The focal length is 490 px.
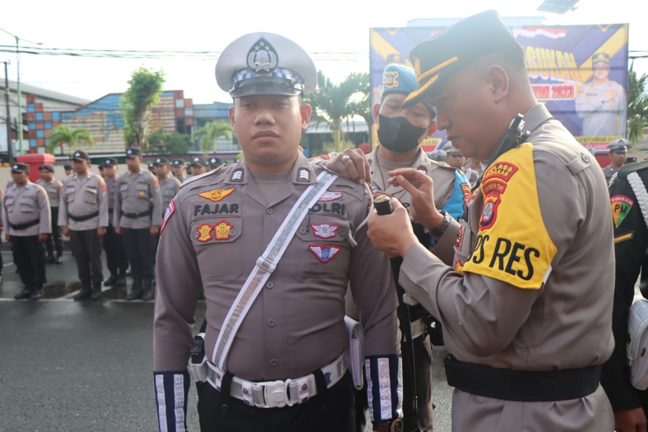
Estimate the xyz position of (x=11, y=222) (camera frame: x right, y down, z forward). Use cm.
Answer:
(-469, 9, 736)

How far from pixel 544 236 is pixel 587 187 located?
0.21m

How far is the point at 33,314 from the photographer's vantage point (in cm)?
620

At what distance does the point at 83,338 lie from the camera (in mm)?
5184

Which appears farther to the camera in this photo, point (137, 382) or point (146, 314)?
point (146, 314)

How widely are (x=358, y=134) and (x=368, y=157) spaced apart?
30.6m

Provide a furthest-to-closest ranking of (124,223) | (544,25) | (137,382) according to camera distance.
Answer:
(544,25), (124,223), (137,382)

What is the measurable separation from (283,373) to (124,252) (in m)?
7.02

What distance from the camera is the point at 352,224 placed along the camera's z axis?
5.77ft

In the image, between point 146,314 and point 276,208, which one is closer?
point 276,208

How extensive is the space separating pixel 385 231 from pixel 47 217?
7.41m

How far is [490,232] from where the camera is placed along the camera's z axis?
115 cm

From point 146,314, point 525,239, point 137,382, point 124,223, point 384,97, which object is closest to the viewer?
point 525,239

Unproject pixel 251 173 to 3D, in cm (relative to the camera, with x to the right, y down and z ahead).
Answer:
(-27, -16, 185)

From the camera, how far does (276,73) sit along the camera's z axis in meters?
1.78

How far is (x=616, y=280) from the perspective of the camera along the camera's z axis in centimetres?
166

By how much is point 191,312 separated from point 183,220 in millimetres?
359

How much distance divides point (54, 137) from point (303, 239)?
137 ft

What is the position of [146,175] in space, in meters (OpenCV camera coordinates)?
(-2.61, -0.59, 7.23)

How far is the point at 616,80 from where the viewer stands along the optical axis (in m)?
12.5

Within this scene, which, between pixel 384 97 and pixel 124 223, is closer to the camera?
pixel 384 97

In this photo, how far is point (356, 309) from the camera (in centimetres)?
205

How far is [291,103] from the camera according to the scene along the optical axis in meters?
1.82
